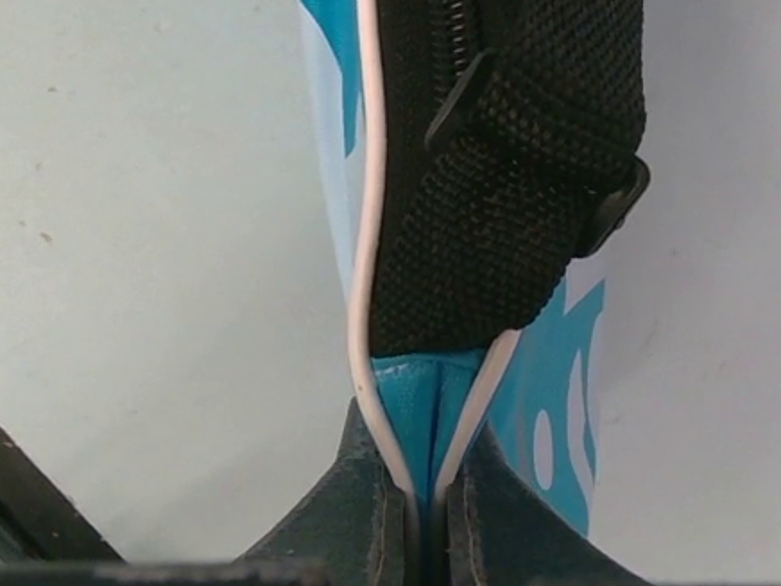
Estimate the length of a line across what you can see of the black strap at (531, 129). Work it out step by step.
True size ≈ 2.8 cm
Edges: (453, 90), (644, 186)
Size in the image = √((644 − 453)² + (186 − 90)²) = 214 px
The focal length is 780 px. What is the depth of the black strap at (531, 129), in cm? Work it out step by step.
Distance from the camera = focal length × true size / size in the image = 780 × 2.8 / 214 = 10.2 cm
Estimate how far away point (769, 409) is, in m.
0.383
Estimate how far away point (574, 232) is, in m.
0.100
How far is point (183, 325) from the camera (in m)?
0.296
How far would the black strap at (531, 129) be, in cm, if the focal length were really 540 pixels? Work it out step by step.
Distance from the camera = focal length × true size / size in the image = 540 × 2.8 / 214 = 7.1 cm
